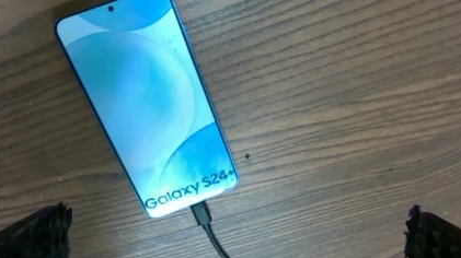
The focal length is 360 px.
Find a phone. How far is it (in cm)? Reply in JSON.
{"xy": [124, 39], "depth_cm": 22.5}
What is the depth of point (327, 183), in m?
0.304
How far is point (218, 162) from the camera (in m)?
0.266
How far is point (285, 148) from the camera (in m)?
0.285
